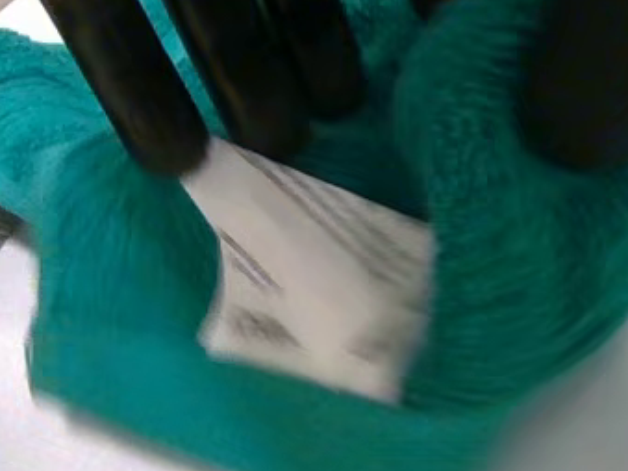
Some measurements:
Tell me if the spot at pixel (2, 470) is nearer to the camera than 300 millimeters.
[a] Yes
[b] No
a
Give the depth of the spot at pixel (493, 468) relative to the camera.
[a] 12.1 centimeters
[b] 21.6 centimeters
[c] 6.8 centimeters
a
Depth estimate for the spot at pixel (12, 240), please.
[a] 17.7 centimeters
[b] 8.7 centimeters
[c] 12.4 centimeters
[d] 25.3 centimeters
d
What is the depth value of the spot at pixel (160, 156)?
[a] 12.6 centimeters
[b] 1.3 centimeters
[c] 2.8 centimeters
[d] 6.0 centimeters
a
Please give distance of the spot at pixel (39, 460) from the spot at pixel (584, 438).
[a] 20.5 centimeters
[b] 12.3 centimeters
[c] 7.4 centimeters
b
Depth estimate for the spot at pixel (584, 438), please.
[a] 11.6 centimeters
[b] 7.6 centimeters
a
